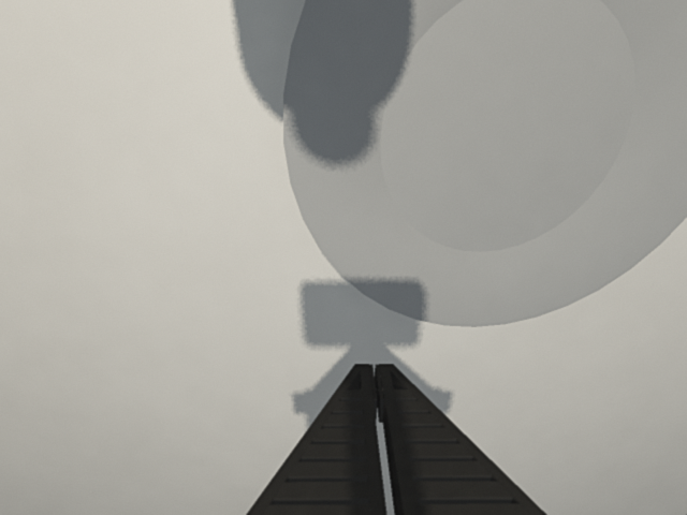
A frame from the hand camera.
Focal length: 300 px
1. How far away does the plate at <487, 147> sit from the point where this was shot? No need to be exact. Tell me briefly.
Looks like 16 cm.
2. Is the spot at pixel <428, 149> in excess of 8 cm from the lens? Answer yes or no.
yes
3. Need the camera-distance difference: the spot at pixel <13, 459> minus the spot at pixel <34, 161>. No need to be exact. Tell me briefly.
10 cm, approximately.
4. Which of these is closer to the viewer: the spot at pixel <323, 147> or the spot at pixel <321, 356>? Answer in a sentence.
It's the spot at pixel <323, 147>.
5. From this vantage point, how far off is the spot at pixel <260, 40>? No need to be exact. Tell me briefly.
14 cm.
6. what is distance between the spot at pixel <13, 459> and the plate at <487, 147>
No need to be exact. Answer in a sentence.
My estimate is 45 cm.
